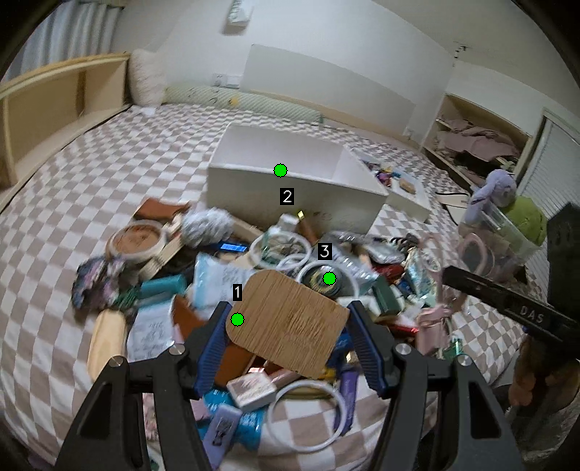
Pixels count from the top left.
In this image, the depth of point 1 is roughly 10 centimeters.
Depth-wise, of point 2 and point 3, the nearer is point 3.
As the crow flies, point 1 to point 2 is 53 centimeters.
